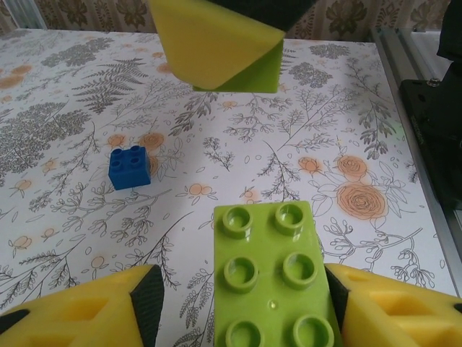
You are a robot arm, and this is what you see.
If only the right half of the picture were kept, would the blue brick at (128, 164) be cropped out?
yes

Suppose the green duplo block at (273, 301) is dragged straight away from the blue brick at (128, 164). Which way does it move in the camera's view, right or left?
right

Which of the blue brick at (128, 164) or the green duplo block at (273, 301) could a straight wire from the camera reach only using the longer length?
the blue brick

